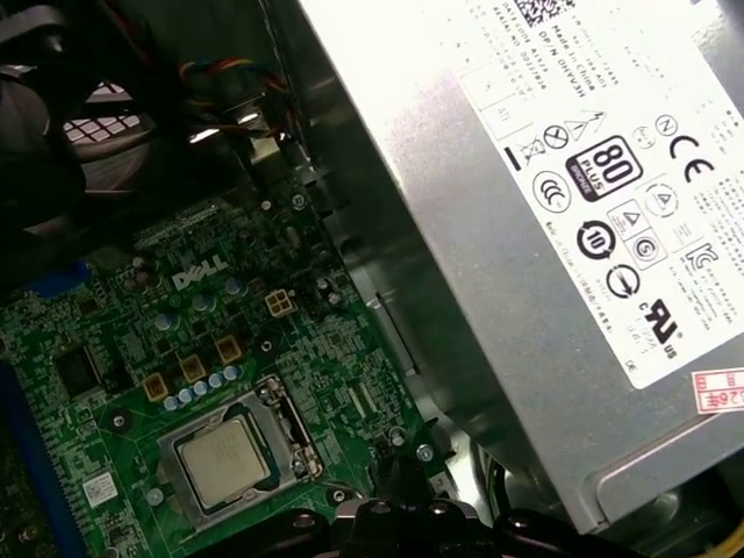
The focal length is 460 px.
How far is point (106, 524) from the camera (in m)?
0.206
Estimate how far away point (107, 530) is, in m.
0.205
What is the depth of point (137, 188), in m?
0.162
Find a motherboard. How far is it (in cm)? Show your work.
Position in the image: (213, 386)
Opposite edges: (49, 462), (367, 312)
Size in pixels = √((367 - 49)² + (462 - 312)²) = 352 px
Physical size ≈ 16.2 cm
Depth = focal length · physical size / size in pixels = 460 · 16.2 / 352 = 21.2 cm
